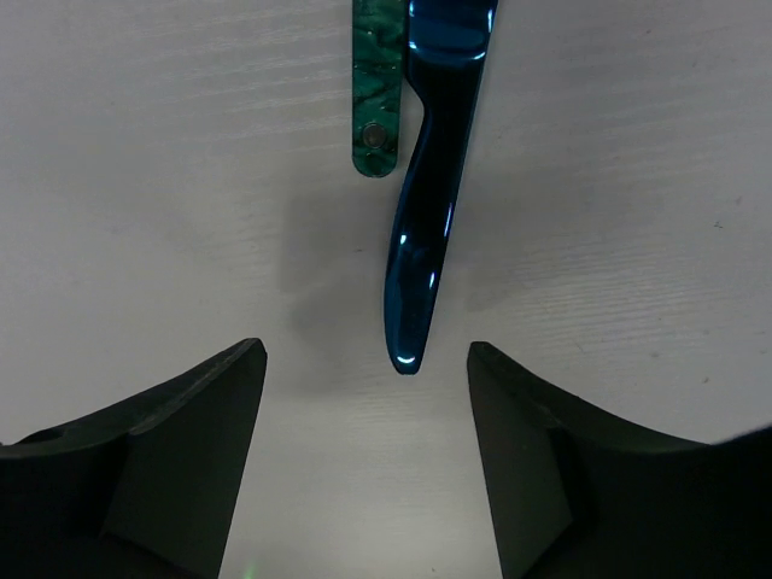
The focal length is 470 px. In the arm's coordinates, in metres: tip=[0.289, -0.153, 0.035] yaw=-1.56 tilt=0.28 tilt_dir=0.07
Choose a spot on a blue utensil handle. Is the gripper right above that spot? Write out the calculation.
Blue utensil handle: pixel (425, 217)
Spot straight below the gripper: (366, 318)
Offset right in the picture: about 0.018 m
Offset up in the picture: about 0.041 m
Picture right, in the arm's axes = (cos(yaw), sin(yaw)) = (cos(-1.56), sin(-1.56)) = (0.011, -1.000)
Picture up, in the arm's axes = (-sin(yaw), cos(yaw)) = (1.000, 0.011)
Move = offset right * picture right + offset up * picture up = 0.018 * (0.011, -1.000) + 0.041 * (1.000, 0.011) = (0.041, -0.018) m
Goal = tip + move = (0.289, -0.153) + (0.041, -0.018) = (0.330, -0.171) m
Distance to move = sqrt(0.041^2 + (-0.018)^2) = 0.045 m
Lined up (within 0.02 m)? 0.045 >= 0.02, so no
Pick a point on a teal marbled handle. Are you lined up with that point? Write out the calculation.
Teal marbled handle: pixel (375, 97)
Spot straight below the gripper: (366, 318)
Offset right in the picture: about 0.004 m
Offset up in the picture: about 0.074 m
Picture right, in the arm's axes = (cos(yaw), sin(yaw)) = (cos(-1.56), sin(-1.56)) = (0.011, -1.000)
Picture up, in the arm's axes = (-sin(yaw), cos(yaw)) = (1.000, 0.011)
Move = offset right * picture right + offset up * picture up = 0.004 * (0.011, -1.000) + 0.074 * (1.000, 0.011) = (0.074, -0.003) m
Goal = tip + move = (0.289, -0.153) + (0.074, -0.003) = (0.363, -0.156) m
Distance to move = sqrt(0.074^2 + (-0.003)^2) = 0.074 m
Lined up (within 0.02 m)? 0.074 >= 0.02, so no
